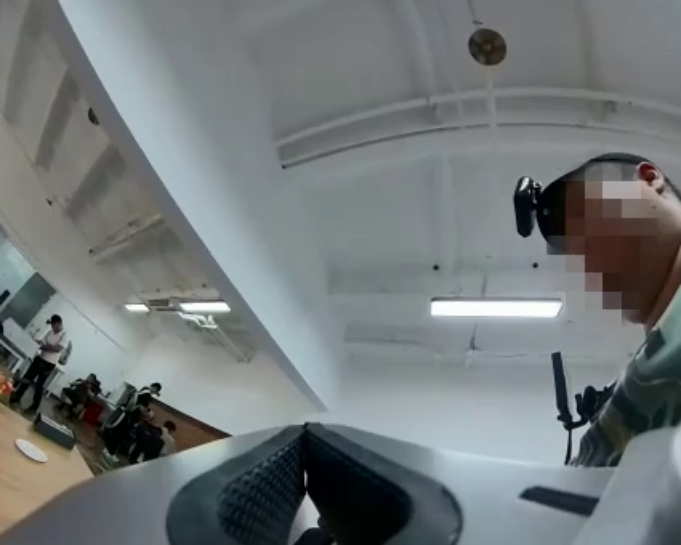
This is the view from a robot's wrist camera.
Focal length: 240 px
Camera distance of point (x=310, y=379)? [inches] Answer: roughly 97.8 in
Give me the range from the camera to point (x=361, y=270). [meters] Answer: roughly 2.974 m
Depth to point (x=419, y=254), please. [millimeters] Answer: roughly 2654 mm
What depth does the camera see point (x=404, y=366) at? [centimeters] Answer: roughly 333.4 cm
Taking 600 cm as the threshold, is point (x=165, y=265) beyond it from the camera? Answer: no
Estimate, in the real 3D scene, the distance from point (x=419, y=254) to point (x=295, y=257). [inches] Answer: roughly 52.1 in
